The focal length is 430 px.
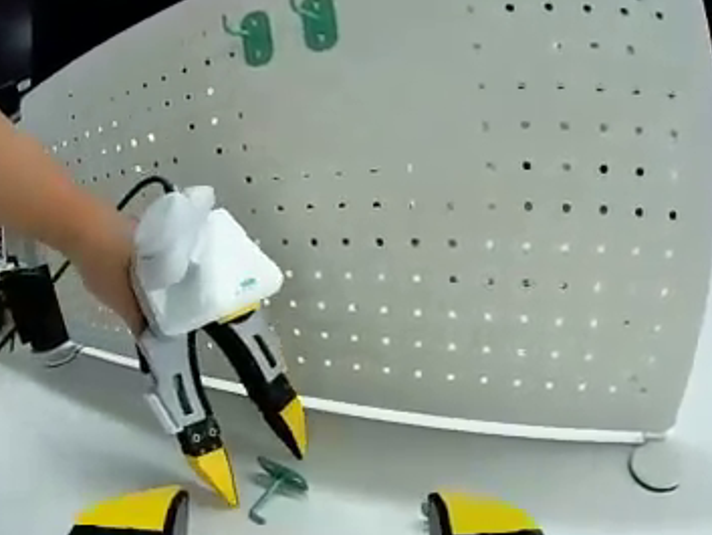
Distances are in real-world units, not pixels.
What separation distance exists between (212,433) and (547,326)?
23.8 centimetres

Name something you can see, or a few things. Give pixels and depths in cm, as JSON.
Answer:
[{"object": "white pegboard", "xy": [479, 162], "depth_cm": 26.3}]

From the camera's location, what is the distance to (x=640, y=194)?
229 millimetres

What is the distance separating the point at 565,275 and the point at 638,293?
0.057 meters

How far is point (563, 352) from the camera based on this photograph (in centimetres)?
27.8

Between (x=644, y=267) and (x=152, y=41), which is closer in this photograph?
(x=644, y=267)

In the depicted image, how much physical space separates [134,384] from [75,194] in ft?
0.907

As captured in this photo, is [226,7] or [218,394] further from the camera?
[218,394]

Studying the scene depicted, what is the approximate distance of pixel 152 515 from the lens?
0.259 feet

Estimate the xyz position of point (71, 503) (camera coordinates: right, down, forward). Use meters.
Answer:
(-0.217, 0.184, 0.240)

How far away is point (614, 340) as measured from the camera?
26.2 cm

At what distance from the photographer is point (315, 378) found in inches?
14.29

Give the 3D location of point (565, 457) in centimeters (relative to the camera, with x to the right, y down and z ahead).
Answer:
(16.5, 13.9, 27.5)

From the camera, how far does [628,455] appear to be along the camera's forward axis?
0.853 feet

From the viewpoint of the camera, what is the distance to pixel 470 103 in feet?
0.830

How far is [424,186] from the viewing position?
28.1 cm

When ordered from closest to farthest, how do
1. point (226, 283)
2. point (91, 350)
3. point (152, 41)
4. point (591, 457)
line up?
point (226, 283) < point (591, 457) < point (152, 41) < point (91, 350)

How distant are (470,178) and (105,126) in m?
0.352
